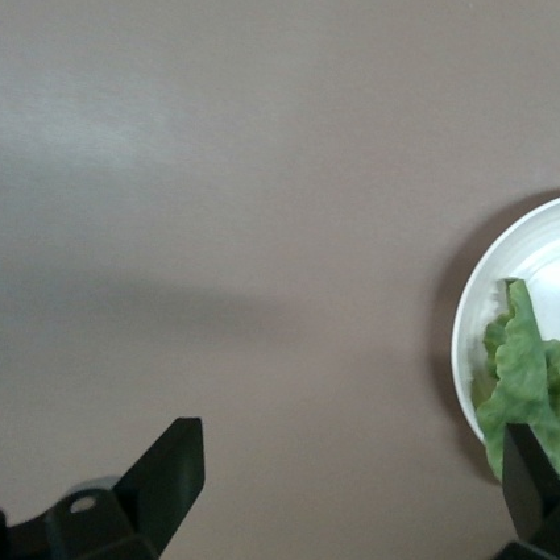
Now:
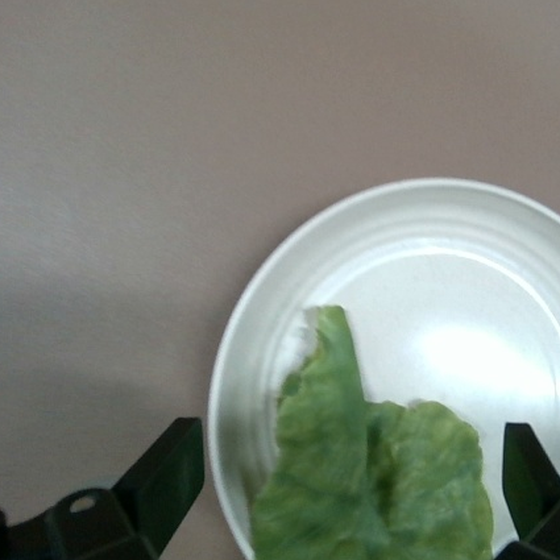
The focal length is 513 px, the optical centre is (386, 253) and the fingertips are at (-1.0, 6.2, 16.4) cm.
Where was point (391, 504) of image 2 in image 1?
[559, 403]
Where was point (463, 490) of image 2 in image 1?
out of view
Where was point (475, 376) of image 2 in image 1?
out of view
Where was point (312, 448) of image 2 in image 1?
[517, 375]
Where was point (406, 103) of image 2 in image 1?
out of view
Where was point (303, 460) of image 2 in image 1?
[512, 382]
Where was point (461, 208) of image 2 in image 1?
out of view
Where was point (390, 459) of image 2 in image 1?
[557, 376]
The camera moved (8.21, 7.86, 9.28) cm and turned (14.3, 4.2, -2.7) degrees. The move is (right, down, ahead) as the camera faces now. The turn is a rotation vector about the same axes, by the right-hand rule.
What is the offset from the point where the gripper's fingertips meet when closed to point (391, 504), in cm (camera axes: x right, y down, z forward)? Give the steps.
In image 1: (559, 403)
Lens distortion: small
Without the rotation = (559, 403) rotated by (-14.3, -4.2, 2.7) degrees = (524, 559)
Disparity in x = 524 - 391 = 133 px
Pixels from centre = 524 - 386 = 138 px
Depth = (focal length * move right - pixels from centre * move ahead) / disparity = (513 * 8.21 - 138 * 9.28) / 133 = (4211.73 - 1280.64) / 133 = 2931.09 / 133 = 22.0 cm
Right of the camera = (x - centre x) * depth / focal length = (391 - 386) * 22.0 / 513 = 0.2 cm
Down from the camera = (y - centre y) * depth / focal length = (504 - 253) * 22.0 / 513 = 10.8 cm
From the fingertips = (right, down, depth) - fingertips = (0.2, 10.8, 22.0) - (-1.0, 6.2, 16.4) = (1.2, 4.6, 5.6) cm
Between the fingers? no
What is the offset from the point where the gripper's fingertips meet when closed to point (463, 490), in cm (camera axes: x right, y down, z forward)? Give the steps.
In image 1: out of view, so can't triangulate
Depth: about 22.4 cm
Right of the camera: about 3.4 cm
Down from the camera: about 10.5 cm
From the fingertips = (right, down, depth) - fingertips = (3.4, 10.5, 22.4) - (-1.0, 6.2, 16.4) = (4.4, 4.3, 6.0) cm
Between the fingers? no
